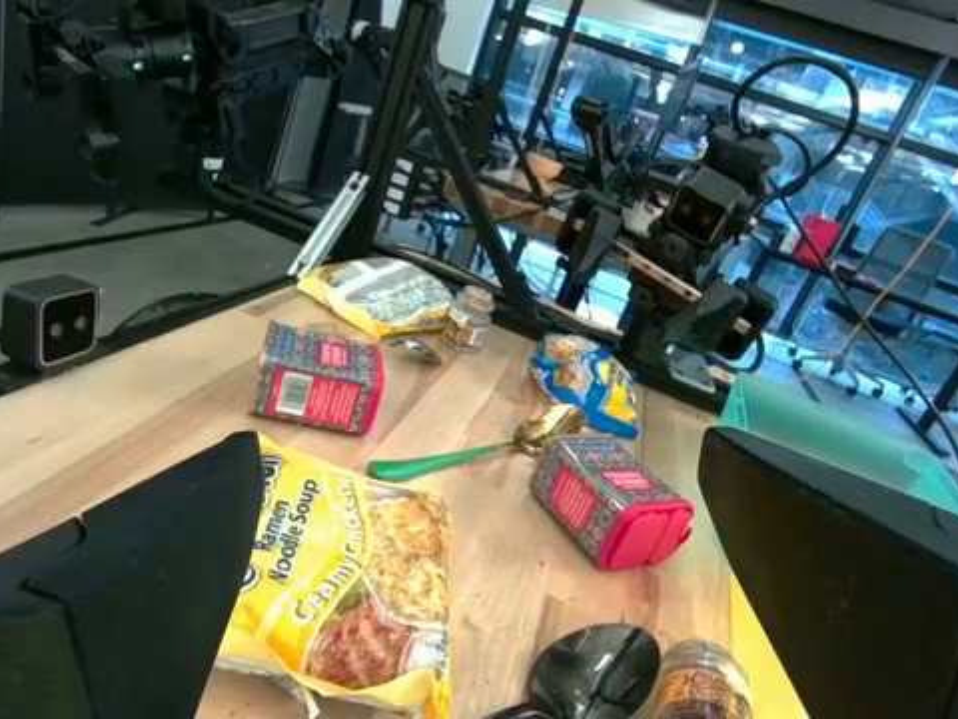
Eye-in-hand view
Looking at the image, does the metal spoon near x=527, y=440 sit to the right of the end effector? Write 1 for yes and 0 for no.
1
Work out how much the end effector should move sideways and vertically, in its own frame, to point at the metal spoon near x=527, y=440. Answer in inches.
2.3 in right, then 7.1 in down.
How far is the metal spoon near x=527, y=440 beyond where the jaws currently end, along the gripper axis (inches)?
13.7 in forward.
